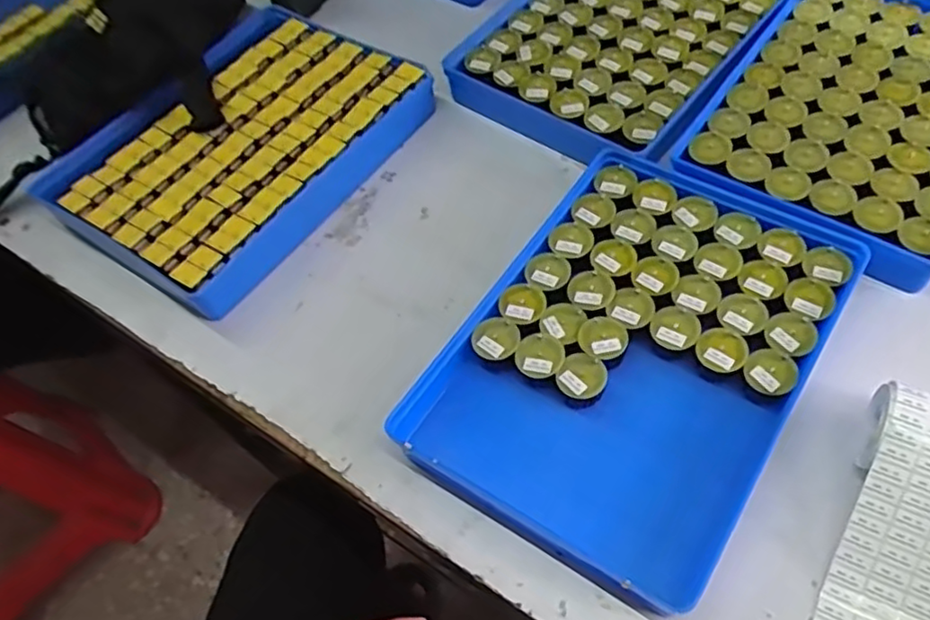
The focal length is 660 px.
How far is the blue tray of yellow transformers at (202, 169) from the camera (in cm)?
61.2
